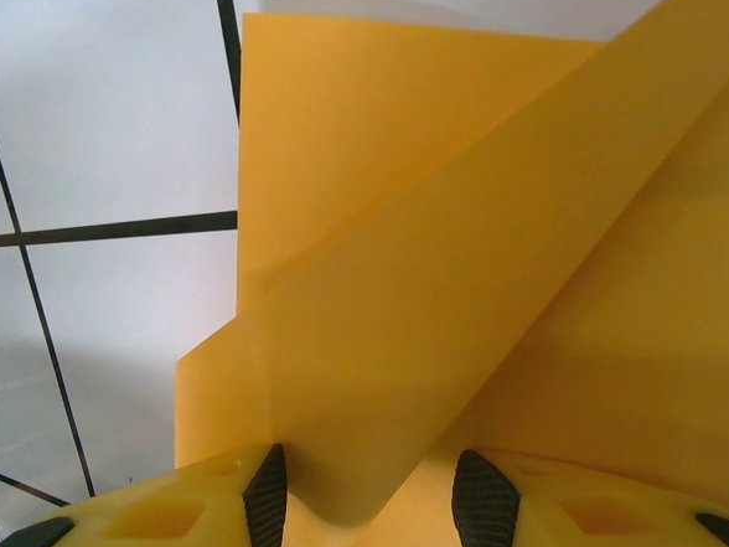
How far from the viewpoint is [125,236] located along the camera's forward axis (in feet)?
0.375

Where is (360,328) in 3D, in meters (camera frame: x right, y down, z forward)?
(-0.001, 0.009, 0.081)

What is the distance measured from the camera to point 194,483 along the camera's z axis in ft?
0.238

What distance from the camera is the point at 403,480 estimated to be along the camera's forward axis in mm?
87

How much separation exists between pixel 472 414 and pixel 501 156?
43 millimetres

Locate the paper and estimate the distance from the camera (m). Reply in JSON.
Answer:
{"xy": [470, 294], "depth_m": 0.073}

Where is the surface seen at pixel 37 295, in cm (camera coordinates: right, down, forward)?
(-9.5, 0.6, 14.2)

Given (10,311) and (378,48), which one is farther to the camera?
(10,311)

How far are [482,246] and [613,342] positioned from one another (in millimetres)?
24

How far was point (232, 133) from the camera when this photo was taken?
3.58 inches

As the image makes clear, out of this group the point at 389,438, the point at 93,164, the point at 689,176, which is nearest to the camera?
the point at 689,176

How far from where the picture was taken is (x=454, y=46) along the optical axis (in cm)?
6.7

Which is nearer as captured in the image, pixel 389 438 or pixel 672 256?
pixel 672 256

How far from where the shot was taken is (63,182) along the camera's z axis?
0.121m

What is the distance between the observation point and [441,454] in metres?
0.087

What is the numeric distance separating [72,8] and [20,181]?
0.051 metres

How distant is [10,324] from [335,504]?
0.414 feet

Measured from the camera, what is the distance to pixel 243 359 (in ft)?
0.308
